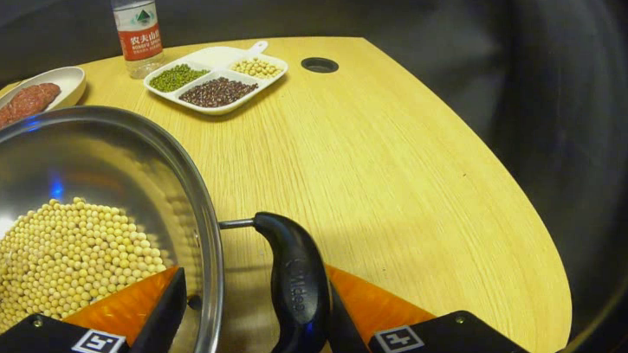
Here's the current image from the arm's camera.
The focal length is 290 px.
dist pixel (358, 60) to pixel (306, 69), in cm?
9.8 centimetres
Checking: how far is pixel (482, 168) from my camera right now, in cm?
24.3 centimetres
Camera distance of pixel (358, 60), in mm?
402 millimetres
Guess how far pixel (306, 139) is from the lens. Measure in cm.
25.0 centimetres
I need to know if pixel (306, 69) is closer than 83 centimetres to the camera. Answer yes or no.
Yes
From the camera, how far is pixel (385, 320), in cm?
9.2 centimetres
